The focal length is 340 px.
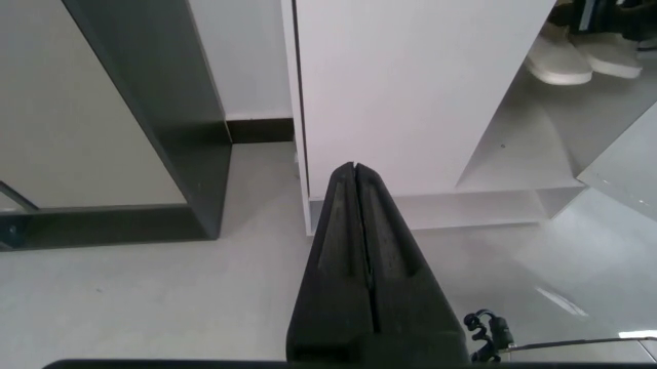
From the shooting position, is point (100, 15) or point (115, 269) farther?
point (115, 269)

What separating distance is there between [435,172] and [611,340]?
0.418m

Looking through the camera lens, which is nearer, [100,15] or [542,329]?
[100,15]

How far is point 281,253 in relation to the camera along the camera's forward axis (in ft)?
2.076

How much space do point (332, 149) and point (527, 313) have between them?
1.474 ft

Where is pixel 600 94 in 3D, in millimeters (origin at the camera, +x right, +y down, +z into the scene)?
(411, -141, 500)

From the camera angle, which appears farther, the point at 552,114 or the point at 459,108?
the point at 552,114

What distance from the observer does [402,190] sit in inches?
21.03

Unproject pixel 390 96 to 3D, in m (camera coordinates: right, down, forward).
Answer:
(0.072, -0.102, 0.374)

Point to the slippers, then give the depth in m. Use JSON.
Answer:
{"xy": [575, 56], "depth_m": 0.385}

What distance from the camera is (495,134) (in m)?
0.595

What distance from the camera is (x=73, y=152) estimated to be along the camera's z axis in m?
0.417

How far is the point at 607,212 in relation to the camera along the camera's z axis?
682mm

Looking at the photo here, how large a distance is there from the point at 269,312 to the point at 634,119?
0.603m

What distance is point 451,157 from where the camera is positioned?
1.540 feet

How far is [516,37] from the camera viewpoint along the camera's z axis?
323mm

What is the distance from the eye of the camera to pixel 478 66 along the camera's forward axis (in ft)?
1.142

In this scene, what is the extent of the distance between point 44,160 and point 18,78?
5.31 inches
